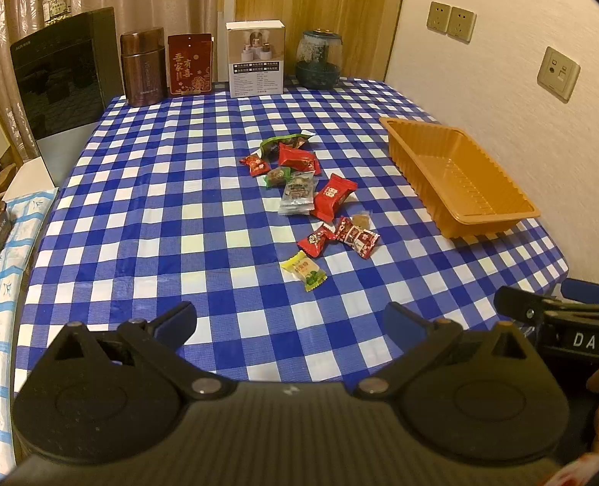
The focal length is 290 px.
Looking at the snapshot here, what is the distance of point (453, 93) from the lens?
0.580 m

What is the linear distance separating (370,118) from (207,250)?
1.629 feet

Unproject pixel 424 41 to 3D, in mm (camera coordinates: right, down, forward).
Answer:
(363, -566, 601)

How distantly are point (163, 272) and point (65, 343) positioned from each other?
0.778 ft

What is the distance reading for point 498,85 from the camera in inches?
17.38

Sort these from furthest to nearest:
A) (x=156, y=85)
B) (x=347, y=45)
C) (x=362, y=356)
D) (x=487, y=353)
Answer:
(x=347, y=45), (x=156, y=85), (x=362, y=356), (x=487, y=353)

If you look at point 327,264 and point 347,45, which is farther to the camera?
point 347,45

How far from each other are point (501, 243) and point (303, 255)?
1.070 ft

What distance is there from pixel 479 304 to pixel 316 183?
11.06 inches

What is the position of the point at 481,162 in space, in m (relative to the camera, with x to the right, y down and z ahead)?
(0.351, -0.151, 0.450)

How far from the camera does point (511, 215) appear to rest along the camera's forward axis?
322 millimetres

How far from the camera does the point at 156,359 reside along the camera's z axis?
66 millimetres

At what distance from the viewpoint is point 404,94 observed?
2.500 feet

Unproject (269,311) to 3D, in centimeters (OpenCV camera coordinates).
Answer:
(-2.9, 6.8, 27.6)

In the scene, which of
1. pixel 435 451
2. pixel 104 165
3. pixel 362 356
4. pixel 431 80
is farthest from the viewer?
pixel 431 80

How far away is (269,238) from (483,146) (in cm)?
55.9

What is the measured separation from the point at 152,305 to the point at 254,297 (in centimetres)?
10.7

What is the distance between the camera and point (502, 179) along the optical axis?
0.404 metres

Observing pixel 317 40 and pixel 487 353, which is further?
pixel 317 40

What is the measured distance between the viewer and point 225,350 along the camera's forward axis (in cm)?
24.2

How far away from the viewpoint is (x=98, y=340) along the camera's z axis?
2.78 inches

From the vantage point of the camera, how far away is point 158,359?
2.60 inches

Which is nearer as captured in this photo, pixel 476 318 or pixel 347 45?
pixel 476 318
